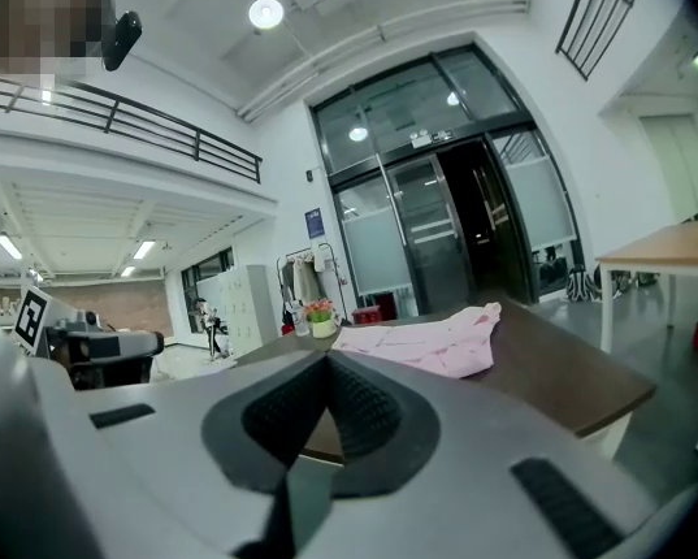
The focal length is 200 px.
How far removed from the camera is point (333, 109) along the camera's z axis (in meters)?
3.012

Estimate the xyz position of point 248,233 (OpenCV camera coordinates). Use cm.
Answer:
(-201.3, -91.0, 355.9)

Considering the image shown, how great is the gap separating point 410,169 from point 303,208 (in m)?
1.801

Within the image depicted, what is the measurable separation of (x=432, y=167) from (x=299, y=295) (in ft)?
8.802

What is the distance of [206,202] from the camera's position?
80.17 inches

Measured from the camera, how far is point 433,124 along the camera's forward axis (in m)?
2.470

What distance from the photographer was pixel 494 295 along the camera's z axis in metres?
2.775

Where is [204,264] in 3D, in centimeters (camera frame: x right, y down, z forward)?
(-416.9, -35.1, 479.8)

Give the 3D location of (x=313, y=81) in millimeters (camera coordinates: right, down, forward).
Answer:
(-568, -3739, 2592)

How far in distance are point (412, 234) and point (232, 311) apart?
341.0 cm

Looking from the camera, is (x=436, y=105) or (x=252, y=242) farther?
(x=252, y=242)

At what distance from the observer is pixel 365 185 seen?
117.56 inches

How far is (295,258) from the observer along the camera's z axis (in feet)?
9.392

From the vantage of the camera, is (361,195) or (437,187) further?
(361,195)

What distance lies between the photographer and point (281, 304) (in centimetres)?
341.0

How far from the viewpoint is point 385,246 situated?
2.988 m

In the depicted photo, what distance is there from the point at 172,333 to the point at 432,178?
27.751 feet

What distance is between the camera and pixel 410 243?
2.811 meters

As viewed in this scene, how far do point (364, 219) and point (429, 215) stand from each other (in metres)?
0.998

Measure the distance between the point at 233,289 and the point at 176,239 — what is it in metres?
2.118
